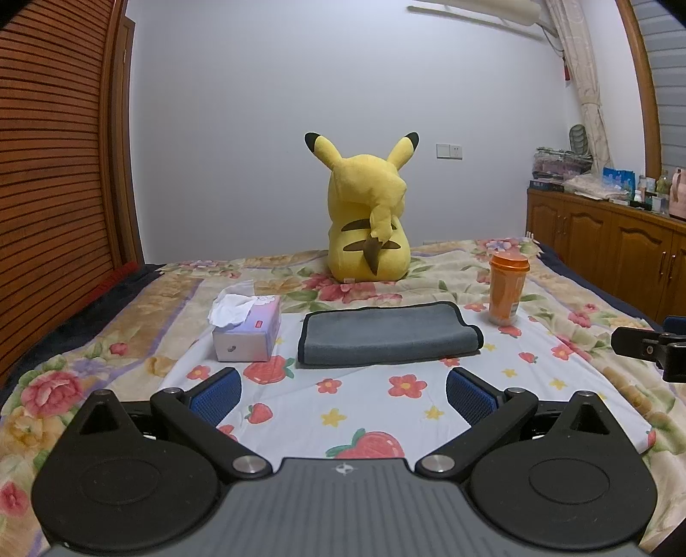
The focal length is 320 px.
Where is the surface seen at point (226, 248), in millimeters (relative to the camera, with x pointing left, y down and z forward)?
(735, -293, 1840)

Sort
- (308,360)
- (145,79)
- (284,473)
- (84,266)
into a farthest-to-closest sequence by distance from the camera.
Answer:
(145,79)
(84,266)
(308,360)
(284,473)

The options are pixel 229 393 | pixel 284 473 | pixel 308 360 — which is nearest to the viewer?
pixel 284 473

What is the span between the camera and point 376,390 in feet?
1.390

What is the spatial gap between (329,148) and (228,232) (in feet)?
3.643

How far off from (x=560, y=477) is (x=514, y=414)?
0.031 meters

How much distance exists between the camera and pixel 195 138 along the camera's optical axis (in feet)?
5.143

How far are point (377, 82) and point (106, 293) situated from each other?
1725 mm

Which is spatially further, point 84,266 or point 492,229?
point 492,229

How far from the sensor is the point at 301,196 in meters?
1.766

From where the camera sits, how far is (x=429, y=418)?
36.5 centimetres

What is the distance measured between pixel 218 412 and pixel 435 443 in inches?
11.30

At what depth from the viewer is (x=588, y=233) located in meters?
1.308

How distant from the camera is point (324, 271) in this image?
99.1cm

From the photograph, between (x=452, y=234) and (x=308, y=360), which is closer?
(x=308, y=360)

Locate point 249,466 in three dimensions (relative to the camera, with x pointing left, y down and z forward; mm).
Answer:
(21, 37, 59)

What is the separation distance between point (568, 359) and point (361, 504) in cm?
55.9

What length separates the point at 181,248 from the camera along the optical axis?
71.26 inches

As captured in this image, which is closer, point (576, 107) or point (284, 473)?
point (284, 473)

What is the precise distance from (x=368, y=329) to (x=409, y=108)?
1.609 m

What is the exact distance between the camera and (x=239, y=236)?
1.820 m

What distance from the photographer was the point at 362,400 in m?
0.405

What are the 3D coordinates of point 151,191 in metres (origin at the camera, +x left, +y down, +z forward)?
(1.222, -0.661, 1.651)
